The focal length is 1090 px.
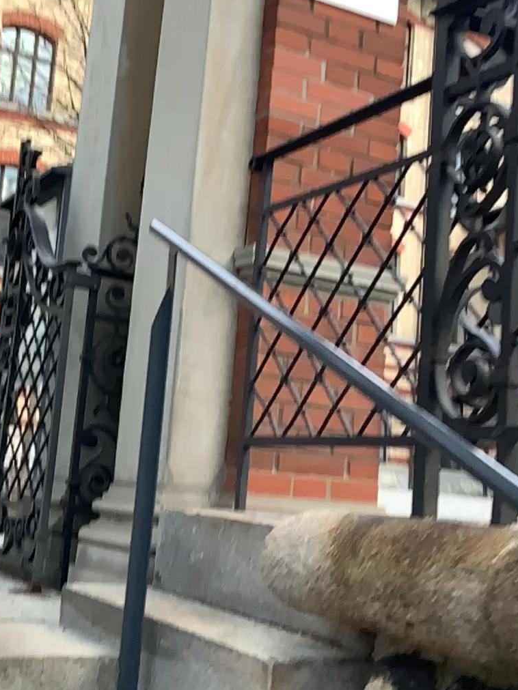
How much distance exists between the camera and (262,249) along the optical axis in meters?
3.20

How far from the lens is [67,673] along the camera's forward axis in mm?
2515

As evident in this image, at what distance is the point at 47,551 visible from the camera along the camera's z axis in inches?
141

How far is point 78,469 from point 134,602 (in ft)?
3.86

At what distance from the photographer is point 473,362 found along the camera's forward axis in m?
2.03

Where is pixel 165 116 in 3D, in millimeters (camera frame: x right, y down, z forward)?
(-309, -756, 3563)

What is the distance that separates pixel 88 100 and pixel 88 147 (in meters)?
0.19

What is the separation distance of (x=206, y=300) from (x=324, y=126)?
2.32 feet

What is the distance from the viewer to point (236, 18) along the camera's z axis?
136 inches

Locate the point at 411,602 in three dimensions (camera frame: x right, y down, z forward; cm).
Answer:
(23, 39, 169)

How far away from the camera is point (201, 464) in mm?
3253

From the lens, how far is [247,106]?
3382mm

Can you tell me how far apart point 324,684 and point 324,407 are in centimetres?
111

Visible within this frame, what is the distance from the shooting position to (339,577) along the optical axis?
1.89 metres

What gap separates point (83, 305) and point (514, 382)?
2228mm

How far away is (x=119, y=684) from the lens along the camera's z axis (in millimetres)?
2520

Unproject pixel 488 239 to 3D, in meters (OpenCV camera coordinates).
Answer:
(0.42, -0.20, 2.01)
